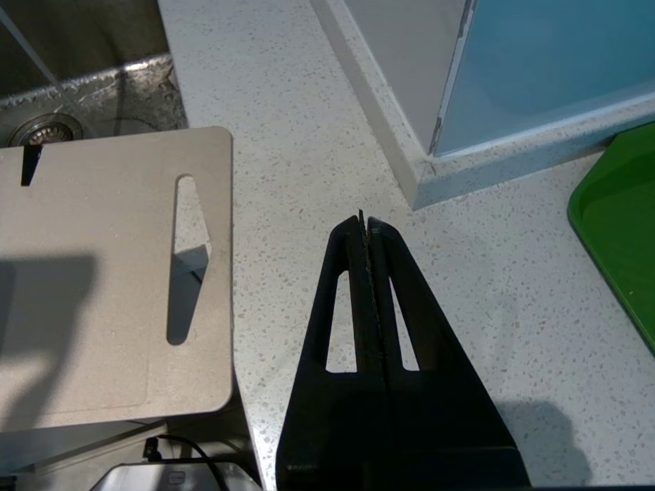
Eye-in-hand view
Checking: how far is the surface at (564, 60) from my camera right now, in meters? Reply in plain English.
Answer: Estimated at 0.31 metres.
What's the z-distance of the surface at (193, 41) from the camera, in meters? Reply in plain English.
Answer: Roughly 0.47 metres from the viewpoint.
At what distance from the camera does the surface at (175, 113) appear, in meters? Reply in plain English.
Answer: Estimated at 0.70 metres.
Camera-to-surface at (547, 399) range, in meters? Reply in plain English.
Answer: The surface at (547, 399) sits about 0.31 metres away.
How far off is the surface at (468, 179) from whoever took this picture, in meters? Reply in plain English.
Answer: That's 0.37 metres.
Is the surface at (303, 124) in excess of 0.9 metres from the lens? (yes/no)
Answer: No
